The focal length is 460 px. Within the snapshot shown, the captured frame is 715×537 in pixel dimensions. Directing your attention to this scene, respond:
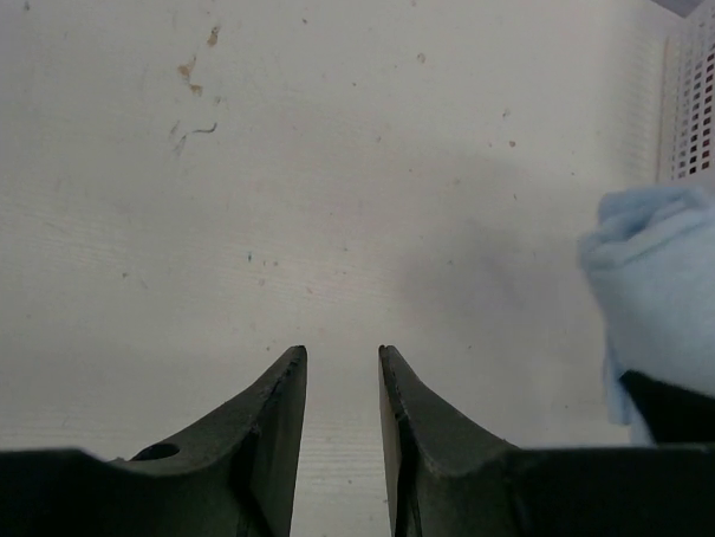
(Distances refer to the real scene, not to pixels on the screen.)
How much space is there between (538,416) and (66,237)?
14.94 inches

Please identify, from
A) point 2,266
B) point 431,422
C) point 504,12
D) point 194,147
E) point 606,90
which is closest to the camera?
point 431,422

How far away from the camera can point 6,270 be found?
0.882 feet

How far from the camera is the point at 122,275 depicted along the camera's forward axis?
0.949 feet

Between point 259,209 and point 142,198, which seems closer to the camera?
point 142,198

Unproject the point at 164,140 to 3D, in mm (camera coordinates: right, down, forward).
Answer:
(-126, -84, 304)

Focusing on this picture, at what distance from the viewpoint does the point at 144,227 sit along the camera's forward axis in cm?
29.6

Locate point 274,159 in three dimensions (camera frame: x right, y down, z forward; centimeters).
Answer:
(-5.8, -7.7, 32.8)

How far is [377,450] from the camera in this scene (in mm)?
338

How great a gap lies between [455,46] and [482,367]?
27.1cm

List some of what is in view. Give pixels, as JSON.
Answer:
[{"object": "blue towel", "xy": [675, 284]}]

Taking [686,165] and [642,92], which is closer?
[686,165]

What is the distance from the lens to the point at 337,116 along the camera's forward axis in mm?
347

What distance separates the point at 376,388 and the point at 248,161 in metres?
0.187

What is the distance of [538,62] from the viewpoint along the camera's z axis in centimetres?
42.1

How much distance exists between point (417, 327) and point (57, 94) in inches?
11.24

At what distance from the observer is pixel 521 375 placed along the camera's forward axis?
1.272 ft

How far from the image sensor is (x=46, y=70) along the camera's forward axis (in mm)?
284
